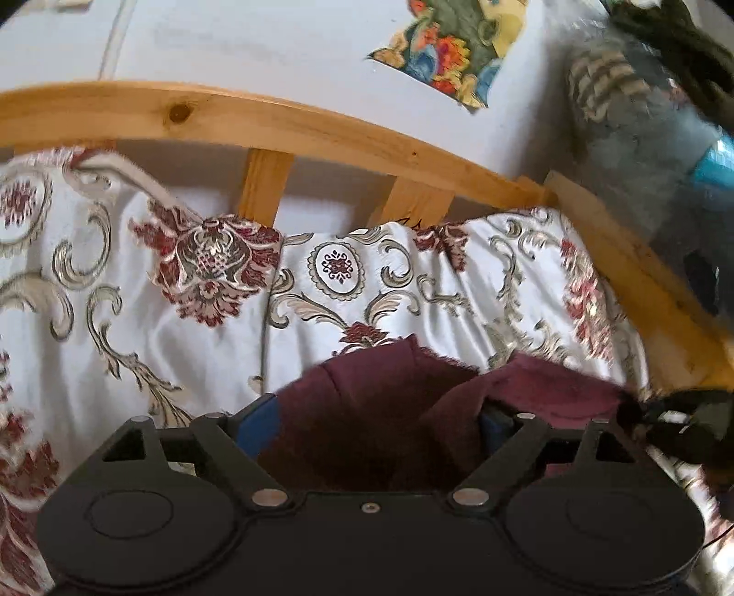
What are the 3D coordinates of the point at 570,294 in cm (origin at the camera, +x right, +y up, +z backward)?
(27.6, 3.3, -42.2)

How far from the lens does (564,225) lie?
469mm

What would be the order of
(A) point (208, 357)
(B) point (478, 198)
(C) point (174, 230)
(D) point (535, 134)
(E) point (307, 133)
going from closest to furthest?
(A) point (208, 357) → (C) point (174, 230) → (E) point (307, 133) → (B) point (478, 198) → (D) point (535, 134)

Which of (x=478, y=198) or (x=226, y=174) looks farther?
(x=478, y=198)

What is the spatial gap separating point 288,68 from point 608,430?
0.426m

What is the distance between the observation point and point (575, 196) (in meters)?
0.570

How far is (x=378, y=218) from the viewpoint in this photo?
448 millimetres

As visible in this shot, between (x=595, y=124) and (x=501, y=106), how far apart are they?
0.177 metres

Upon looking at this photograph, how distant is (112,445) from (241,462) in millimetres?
41

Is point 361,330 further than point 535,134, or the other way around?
point 535,134

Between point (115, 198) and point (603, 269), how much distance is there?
71.0 centimetres

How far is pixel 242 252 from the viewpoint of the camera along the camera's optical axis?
310 millimetres

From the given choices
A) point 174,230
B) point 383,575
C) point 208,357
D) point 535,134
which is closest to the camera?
point 383,575

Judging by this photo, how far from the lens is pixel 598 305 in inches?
17.72

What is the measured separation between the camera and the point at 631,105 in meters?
0.357

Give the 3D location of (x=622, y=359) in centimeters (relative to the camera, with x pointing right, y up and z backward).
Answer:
(41.2, -6.8, -45.3)

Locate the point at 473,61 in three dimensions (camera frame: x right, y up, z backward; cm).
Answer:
(15.9, 39.8, -41.0)

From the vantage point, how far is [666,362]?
445 mm

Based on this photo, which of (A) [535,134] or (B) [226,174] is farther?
(A) [535,134]

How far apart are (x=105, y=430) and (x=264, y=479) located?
0.164 meters

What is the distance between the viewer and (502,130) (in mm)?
530

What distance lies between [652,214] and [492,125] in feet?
1.033

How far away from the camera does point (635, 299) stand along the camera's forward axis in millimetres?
478
